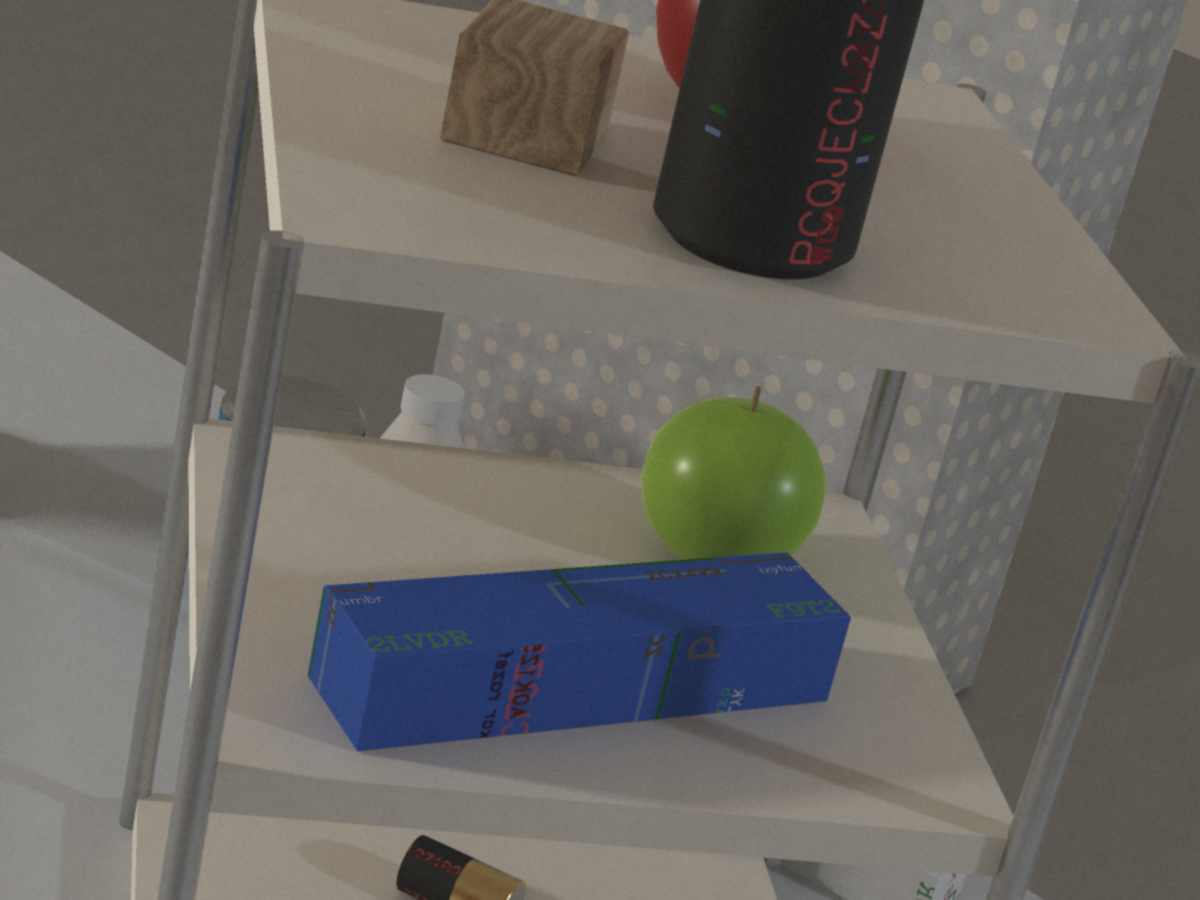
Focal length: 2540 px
### For point (x=530, y=5) and point (x=205, y=189), which is farther from the camera? Format: JSON
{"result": "point (x=205, y=189)"}

### Determine whether the block at (x=534, y=85) is positioned at a distance of less than 200 centimetres from the camera. Format: JSON
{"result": true}

### Estimate the distance between the camera and the box at (x=572, y=647). (Unit: cm) Format: JSON
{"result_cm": 86.8}

### Distance from camera to point (x=846, y=192): does it exceed 110 centimetres? Format: JSON
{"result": false}

### How distant is the block at (x=534, y=85) from the box at (x=572, y=647)? (Unit: cm) Format: JSON
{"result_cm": 19.2}

### Between point (x=433, y=841) and point (x=43, y=259), which is at greater depth? Format: JSON
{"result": "point (x=43, y=259)"}

